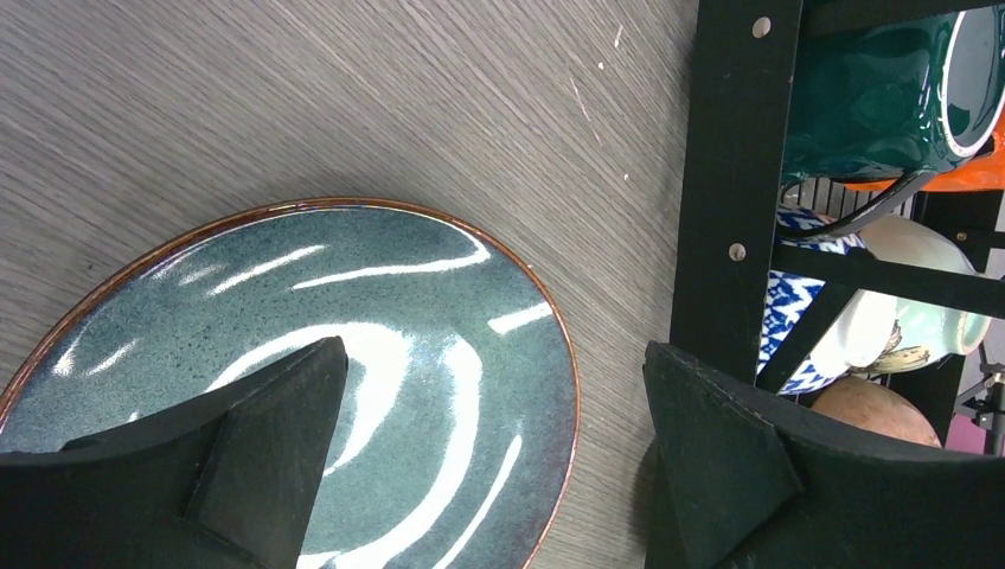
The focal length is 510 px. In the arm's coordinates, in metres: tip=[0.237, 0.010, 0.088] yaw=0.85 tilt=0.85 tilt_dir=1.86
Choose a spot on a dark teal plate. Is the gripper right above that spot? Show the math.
Dark teal plate: pixel (371, 272)
Going straight down, the gripper lands at: (407, 306)
Offset right in the image ≈ -0.015 m
Offset up in the image ≈ 0.016 m
Image right, in the arm's axes = (cos(yaw), sin(yaw)) = (cos(0.85), sin(0.85)) = (0.660, 0.751)
Image up, in the arm's axes = (-sin(yaw), cos(yaw)) = (-0.751, 0.660)
Move = offset right * image right + offset up * image up = -0.015 * (0.660, 0.751) + 0.016 * (-0.751, 0.660) = (-0.022, -0.001) m
Goal = tip + move = (0.237, 0.010) + (-0.022, -0.001) = (0.215, 0.009) m
Length of the move = sqrt((-0.022)^2 + (-0.001)^2) = 0.022 m
Lined up (within 0.02 m)? 0.022 >= 0.02, so no
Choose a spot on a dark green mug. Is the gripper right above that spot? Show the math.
Dark green mug: pixel (898, 85)
Going straight down, the gripper lands at: (407, 306)
Offset right in the image ≈ 0.166 m
Offset up in the image ≈ 0.086 m
Image right, in the arm's axes = (cos(yaw), sin(yaw)) = (cos(0.85), sin(0.85)) = (0.660, 0.751)
Image up, in the arm's axes = (-sin(yaw), cos(yaw)) = (-0.751, 0.660)
Move = offset right * image right + offset up * image up = 0.166 * (0.660, 0.751) + 0.086 * (-0.751, 0.660) = (0.045, 0.181) m
Goal = tip + move = (0.237, 0.010) + (0.045, 0.181) = (0.282, 0.191) m
Length of the move = sqrt(0.045^2 + 0.181^2) = 0.187 m
Lined up (within 0.02 m)? 0.187 >= 0.02, so no
